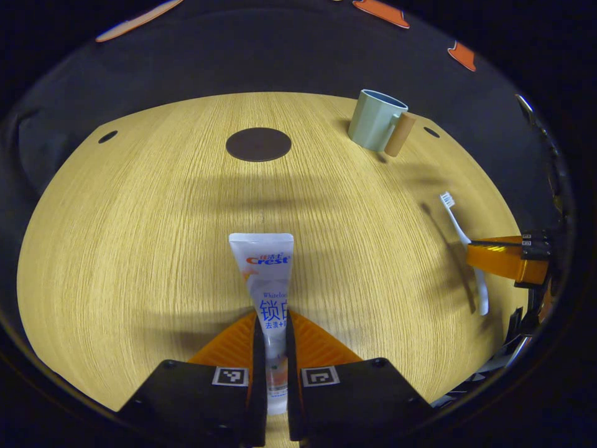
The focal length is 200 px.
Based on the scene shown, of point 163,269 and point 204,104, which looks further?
point 204,104

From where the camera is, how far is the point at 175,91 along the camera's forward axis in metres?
0.278

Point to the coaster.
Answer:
[258,144]

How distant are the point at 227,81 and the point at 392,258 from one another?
1.516 ft

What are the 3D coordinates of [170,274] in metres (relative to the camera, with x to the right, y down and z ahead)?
(-0.105, 0.048, 0.136)

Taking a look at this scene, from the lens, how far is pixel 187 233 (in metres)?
0.158

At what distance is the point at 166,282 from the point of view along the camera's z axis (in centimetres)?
13.2

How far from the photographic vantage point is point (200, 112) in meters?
0.278

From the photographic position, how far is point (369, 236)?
0.185m

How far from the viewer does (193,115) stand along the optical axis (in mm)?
272

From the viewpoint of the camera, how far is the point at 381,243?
18.3 cm

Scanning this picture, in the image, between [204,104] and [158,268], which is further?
[204,104]

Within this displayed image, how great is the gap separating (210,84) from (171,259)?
16.18 inches

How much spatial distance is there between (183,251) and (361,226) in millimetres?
167

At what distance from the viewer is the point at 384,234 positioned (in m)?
0.189

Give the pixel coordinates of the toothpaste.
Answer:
(264, 274)

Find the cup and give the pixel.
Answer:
(375, 120)

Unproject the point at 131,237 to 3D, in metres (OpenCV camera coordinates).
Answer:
(-0.163, 0.014, 0.145)

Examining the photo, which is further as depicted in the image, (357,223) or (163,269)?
(357,223)

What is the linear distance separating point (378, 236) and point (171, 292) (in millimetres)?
197
